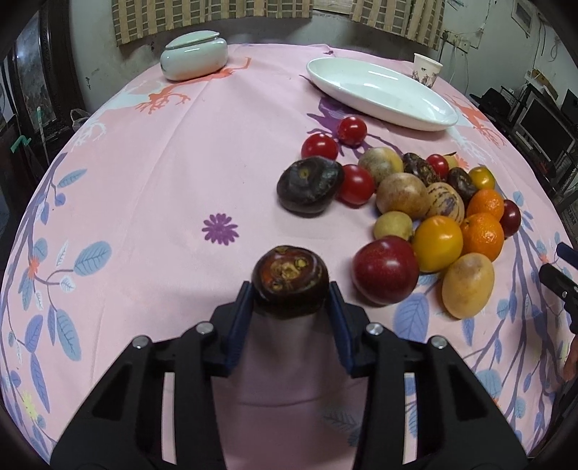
Can you tell how far point (127, 310) is from the camera?
Options: 11 cm | 5 cm | 1 cm | 3 cm
11 cm

Less than 30 cm from the camera: is that where point (289, 257) is?
Options: No | Yes
Yes

Can you tell how far point (418, 320) is from the camera?
Options: 21 cm | 12 cm
12 cm

Tell me whether point (239, 65) is closer to the camera than point (219, 118).
Options: Yes | No
No

Report the depth value at point (380, 64).
Options: 42 cm | 24 cm
42 cm

What's the z-distance of point (116, 176) from the camera?
Options: 17 cm | 10 cm
17 cm

